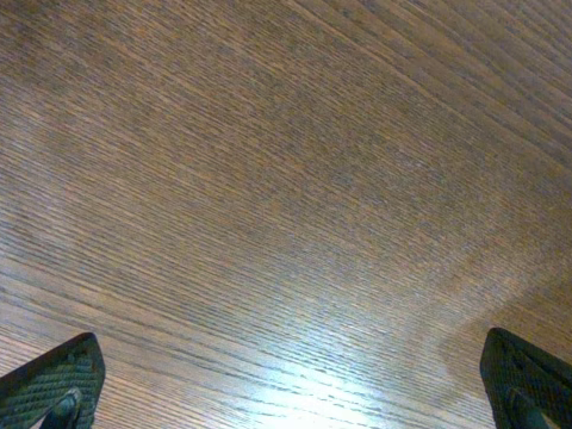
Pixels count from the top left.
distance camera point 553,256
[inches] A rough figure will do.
7 in
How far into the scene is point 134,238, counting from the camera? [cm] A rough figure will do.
17 cm
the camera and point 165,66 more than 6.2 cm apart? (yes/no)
Yes
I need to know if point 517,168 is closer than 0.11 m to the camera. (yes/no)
No
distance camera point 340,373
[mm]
190 mm
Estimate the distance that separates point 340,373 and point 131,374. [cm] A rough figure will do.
10 cm
